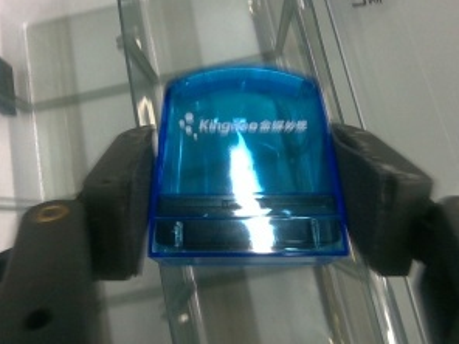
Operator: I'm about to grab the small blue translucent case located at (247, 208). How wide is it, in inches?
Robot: 1.9 inches
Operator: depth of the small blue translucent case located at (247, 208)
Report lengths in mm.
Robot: 87 millimeters
